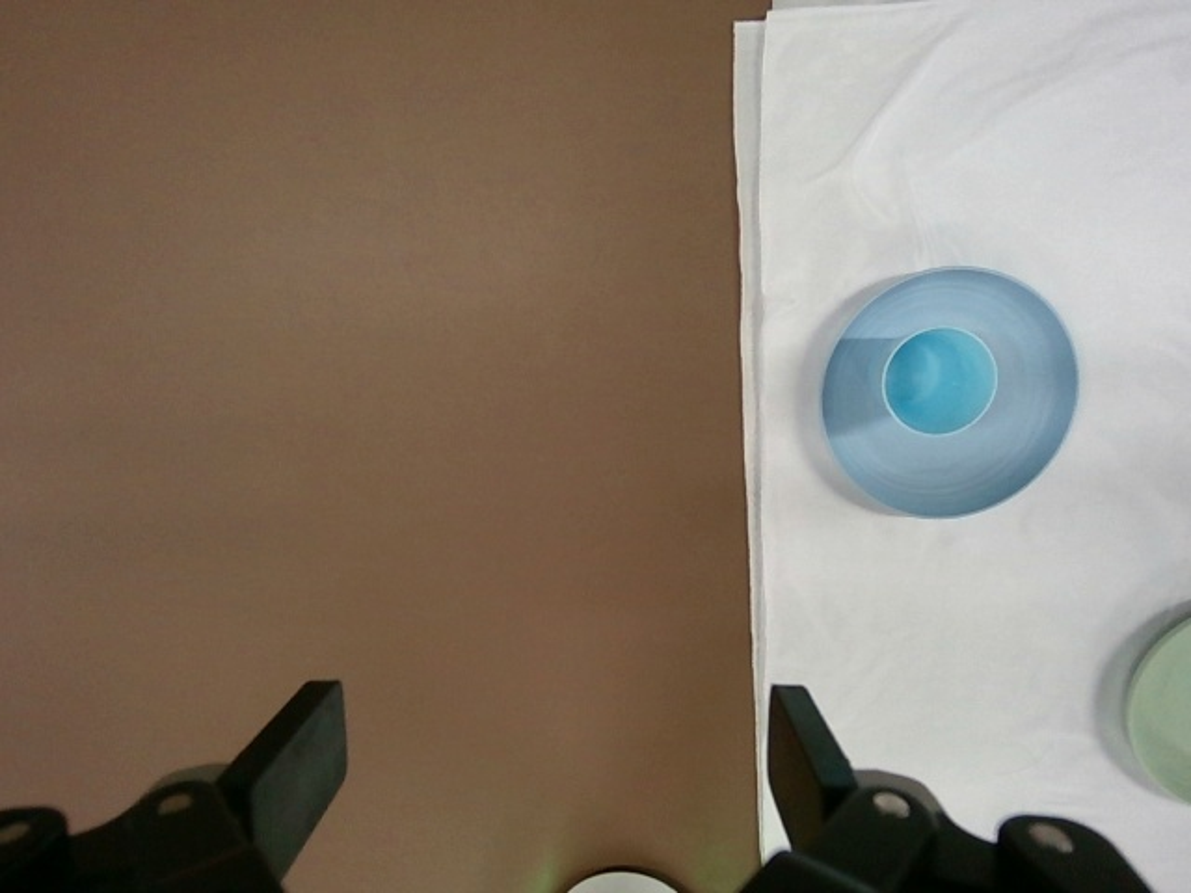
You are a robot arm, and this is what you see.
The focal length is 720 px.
Prompt: width of the cup @ (938,378)?
[A] 0.085m [B] 0.050m [C] 0.143m [D] 0.242m
Response: [A]

Prompt: depth of the cup @ (938,378)
[A] 1.128m [B] 4.408m [C] 2.230m [D] 0.570m
Response: [D]

